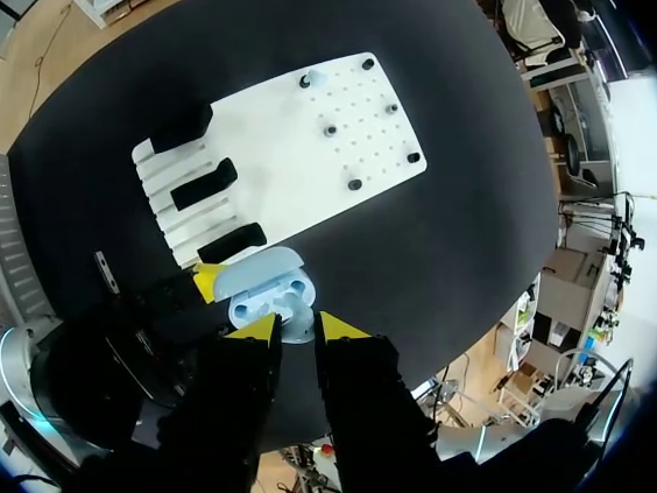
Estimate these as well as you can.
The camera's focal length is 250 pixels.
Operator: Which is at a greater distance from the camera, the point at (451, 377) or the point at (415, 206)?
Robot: The point at (451, 377).
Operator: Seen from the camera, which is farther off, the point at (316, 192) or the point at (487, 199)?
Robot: The point at (487, 199).
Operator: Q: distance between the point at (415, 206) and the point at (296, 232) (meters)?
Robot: 0.143 meters.
